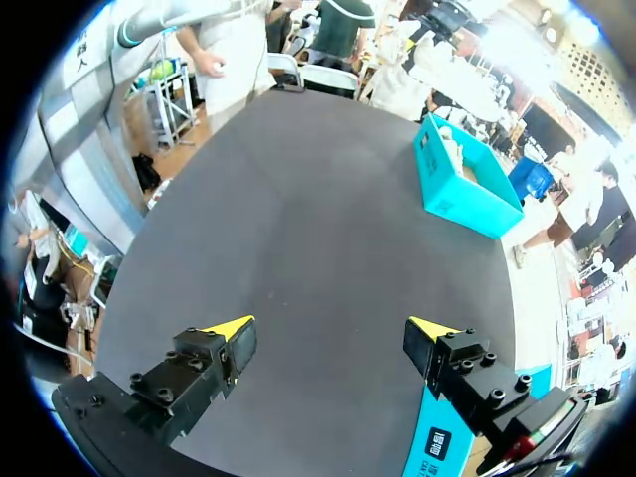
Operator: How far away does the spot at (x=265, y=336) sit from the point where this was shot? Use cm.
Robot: 29.3
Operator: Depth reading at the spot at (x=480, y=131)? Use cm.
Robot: 297.8
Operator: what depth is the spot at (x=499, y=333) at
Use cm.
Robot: 36.7
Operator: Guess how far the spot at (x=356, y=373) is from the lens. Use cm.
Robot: 29.0
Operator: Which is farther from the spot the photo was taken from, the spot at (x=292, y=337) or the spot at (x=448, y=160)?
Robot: spot at (x=448, y=160)
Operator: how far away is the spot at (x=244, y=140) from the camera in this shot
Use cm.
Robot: 50.6
